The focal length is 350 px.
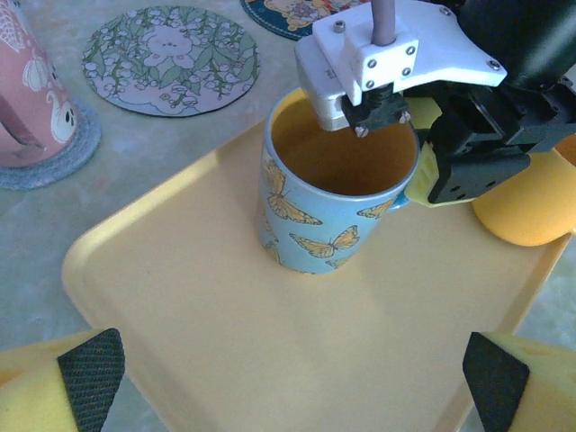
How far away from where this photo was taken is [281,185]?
0.638 ft

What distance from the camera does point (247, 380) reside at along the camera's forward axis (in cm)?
22.9

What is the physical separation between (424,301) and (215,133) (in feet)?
0.763

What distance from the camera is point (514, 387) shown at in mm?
79

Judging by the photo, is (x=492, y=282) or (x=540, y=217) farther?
(x=492, y=282)

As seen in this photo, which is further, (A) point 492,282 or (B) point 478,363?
(A) point 492,282

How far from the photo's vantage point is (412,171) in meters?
0.189

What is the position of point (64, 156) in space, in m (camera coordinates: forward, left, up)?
(0.292, 0.186, 0.050)

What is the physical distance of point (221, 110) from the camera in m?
0.347

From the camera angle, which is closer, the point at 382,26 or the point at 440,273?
the point at 382,26

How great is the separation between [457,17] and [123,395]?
28.0cm

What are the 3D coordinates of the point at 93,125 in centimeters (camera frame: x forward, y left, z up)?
(31.2, 17.3, 8.0)

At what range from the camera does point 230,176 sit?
306 millimetres

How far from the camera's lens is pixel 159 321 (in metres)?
0.240

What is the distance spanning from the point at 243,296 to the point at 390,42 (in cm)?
19.0

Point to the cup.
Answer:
(314,224)

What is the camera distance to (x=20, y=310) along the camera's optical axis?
0.236 m

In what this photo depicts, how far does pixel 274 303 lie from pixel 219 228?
0.074m
